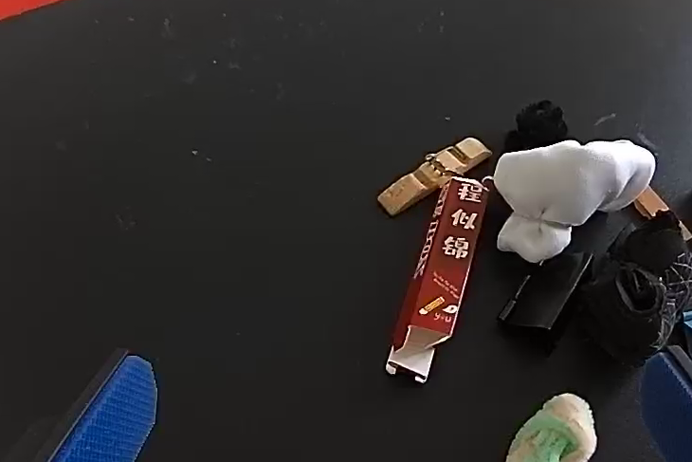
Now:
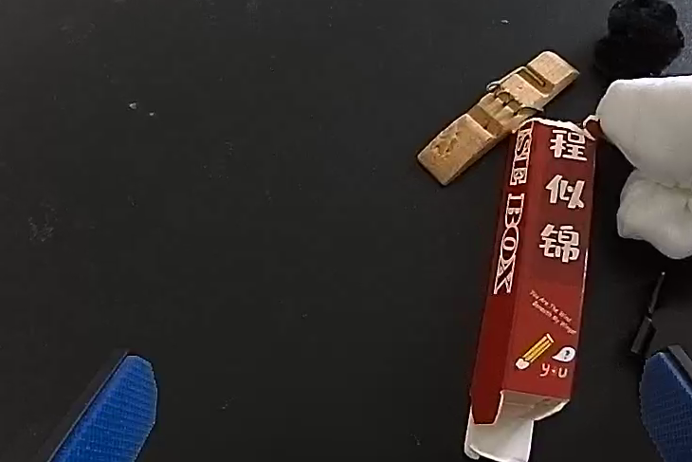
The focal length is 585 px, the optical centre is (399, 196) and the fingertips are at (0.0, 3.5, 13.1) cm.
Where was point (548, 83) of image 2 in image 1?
[467, 157]
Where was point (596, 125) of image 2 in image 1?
[491, 182]
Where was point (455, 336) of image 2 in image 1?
[389, 302]
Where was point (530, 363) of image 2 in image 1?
[428, 312]
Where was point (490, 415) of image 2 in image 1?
[401, 342]
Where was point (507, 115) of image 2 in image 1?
[437, 175]
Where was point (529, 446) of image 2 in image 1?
[429, 366]
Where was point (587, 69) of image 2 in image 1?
[499, 150]
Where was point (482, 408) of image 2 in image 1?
[398, 340]
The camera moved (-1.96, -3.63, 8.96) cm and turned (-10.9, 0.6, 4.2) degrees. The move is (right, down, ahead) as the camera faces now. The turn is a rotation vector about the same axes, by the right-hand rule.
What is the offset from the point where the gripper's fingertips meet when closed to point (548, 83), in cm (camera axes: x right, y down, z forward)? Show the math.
Same point in image 1: (467, 157)
Lens distortion: small
Corrected for the turn = (467, 157) rotated by (10.9, -0.6, -4.2) degrees = (456, 38)
Shift in x = 456 − 548 = -92 px
Pixels from centre = 456 − 399 = 57 px
Depth = (focal length × move right − pixels from centre × move ahead) ÷ shift = (585 × (-1.96) − 57 × 8.96) ÷ (-92) = (-1146.6 − 510.72) ÷ (-92) = -1657.32 ÷ (-92) = 18.0 cm
Right of the camera ≈ 4.7 cm
Down from the camera ≈ -3.6 cm
Offset = (right, down, depth) − fingertips = (4.7, -3.6, 18.0) − (0.0, 3.5, 13.1) = (4.7, -7.1, 4.9) cm
Between the fingers? no
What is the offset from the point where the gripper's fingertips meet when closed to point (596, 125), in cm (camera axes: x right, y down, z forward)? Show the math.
Same point in image 1: (491, 182)
Lens distortion: small
Corrected for the turn = (491, 182) rotated by (10.9, -0.6, -4.2) degrees = (481, 62)
Shift in x = 481 − 596 = -115 px
Pixels from centre = 481 − 399 = 82 px
Depth = (focal length × move right − pixels from centre × move ahead) ÷ shift = (585 × (-1.96) − 82 × 8.96) ÷ (-115) = (-1146.6 − 734.72) ÷ (-115) = -1881.32 ÷ (-115) = 16.4 cm
Right of the camera ≈ 5.7 cm
Down from the camera ≈ -2.1 cm
Offset = (right, down, depth) − fingertips = (5.7, -2.1, 16.4) − (0.0, 3.5, 13.1) = (5.7, -5.6, 3.3) cm
Between the fingers? no
